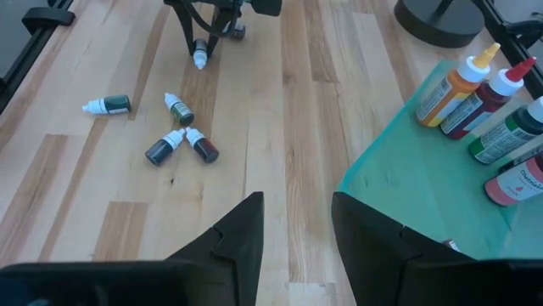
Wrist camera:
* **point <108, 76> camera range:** 35 centimeters
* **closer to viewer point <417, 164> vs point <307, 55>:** point <417, 164>
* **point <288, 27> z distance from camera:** 45 centimeters
